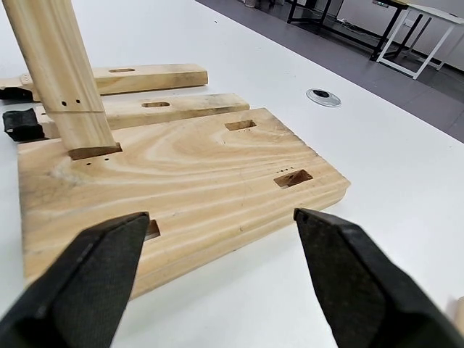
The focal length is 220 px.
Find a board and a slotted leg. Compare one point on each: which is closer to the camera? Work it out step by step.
Board: at (196, 174), depth ≈ 17.1 cm
Slotted leg: at (61, 80), depth ≈ 13.6 cm
Compare the depths: 13.6 < 17.1
Closer: slotted leg
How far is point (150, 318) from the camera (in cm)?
13.2
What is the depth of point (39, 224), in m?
0.129
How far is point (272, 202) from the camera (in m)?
0.164
